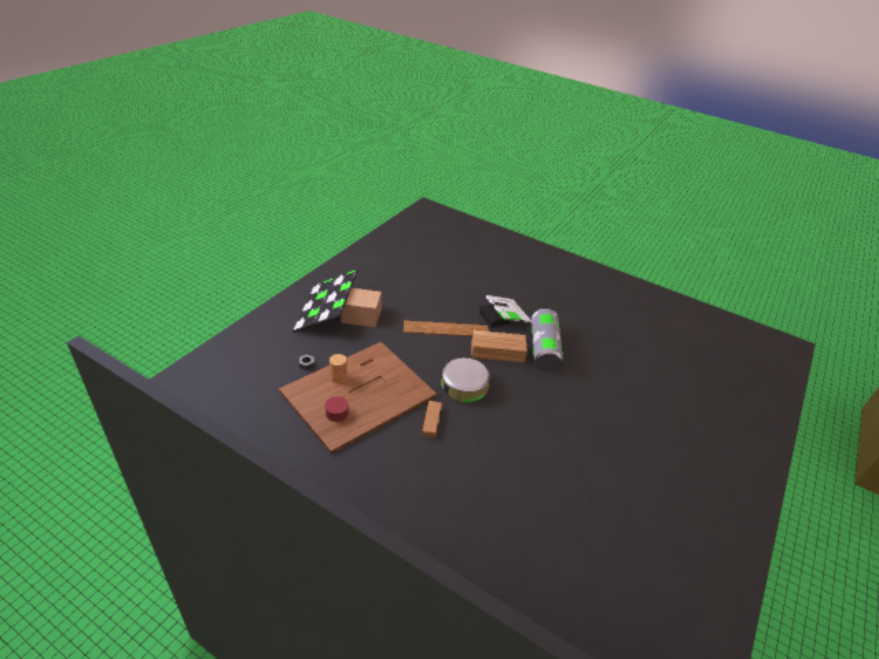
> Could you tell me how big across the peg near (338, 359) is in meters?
About 0.029 m
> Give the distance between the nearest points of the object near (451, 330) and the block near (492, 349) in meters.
About 0.017 m
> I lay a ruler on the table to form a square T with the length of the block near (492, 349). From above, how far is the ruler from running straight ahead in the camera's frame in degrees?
About 3 deg
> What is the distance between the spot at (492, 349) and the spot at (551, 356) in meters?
About 0.111 m
